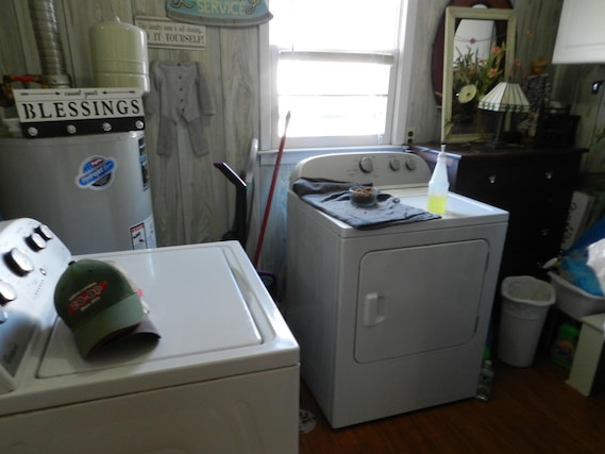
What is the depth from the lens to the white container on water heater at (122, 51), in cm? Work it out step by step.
Opposite edges: (118, 19), (118, 87)
Real size across the view ≈ 26.5 cm
Size in pixels = 87 - 19 = 68 px
Focal length ≈ 420 px
Depth = focal length × real size / size in pixels = 420 × 26.5 / 68 = 163.7 cm
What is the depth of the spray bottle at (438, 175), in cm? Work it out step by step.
Opposite edges: (442, 144), (435, 214)
Real size across the view ≈ 28.7 cm
Size in pixels = √((442 - 435)² + (214 - 144)²) = 70 px
Depth = focal length × real size / size in pixels = 420 × 28.7 / 70 = 172.2 cm
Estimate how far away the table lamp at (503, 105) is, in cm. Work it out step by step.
Opposite edges: (529, 102), (491, 142)
Real size across the view ≈ 28.6 cm
Size in pixels = √((529 - 491)² + (142 - 102)²) = 55 px
Depth = focal length × real size / size in pixels = 420 × 28.6 / 55 = 218.4 cm
